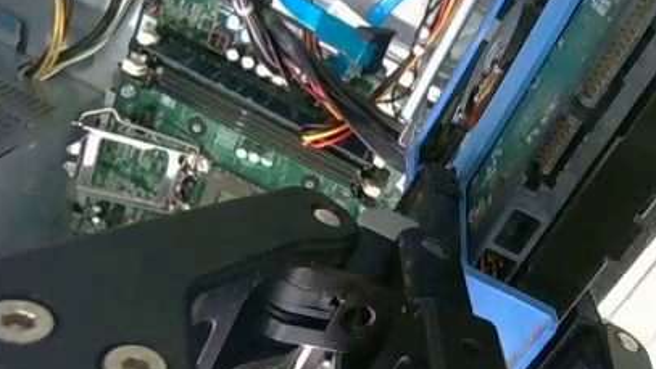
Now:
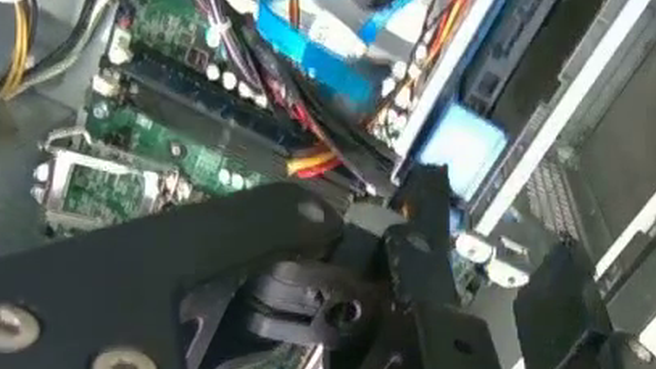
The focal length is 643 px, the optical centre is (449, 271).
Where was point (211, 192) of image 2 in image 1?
[229, 168]
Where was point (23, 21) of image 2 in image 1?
[61, 6]
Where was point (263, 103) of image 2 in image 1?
[279, 82]
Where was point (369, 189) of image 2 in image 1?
[377, 161]
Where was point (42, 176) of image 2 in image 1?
[75, 150]
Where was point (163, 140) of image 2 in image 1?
[185, 119]
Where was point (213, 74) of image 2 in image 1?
[233, 56]
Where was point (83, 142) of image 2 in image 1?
[111, 120]
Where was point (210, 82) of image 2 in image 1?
[230, 63]
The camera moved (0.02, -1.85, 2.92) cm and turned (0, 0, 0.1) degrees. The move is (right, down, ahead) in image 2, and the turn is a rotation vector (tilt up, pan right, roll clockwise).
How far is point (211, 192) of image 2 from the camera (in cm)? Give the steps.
Match in image 1: (229, 168)
Lens distortion: small
Corrected for the turn = (229, 168) rotated by (0, 0, -0.1) degrees = (229, 168)
Disparity in y = 168 − 192 = -24 px
Pixels from centre = 168 − 271 = -103 px
Depth = (focal length × move down − pixels from centre × move ahead) ÷ disparity = (643 × (-1.85) − (-103) × 2.92) ÷ (-24) = (-1189.55 − (-300.76)) ÷ (-24) = -888.79 ÷ (-24) = 37.0 cm
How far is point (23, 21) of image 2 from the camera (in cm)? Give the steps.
Match in image 1: (61, 6)
Lens distortion: too large to triangulate
Estimated depth ≈ 30.1 cm
